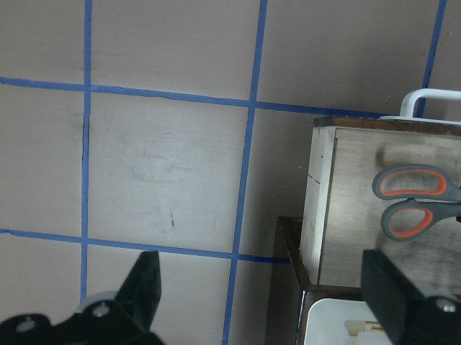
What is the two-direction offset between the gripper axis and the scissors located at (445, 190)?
right: 0.213 meters / down: 0.026 meters
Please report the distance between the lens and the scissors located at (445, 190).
0.368 meters
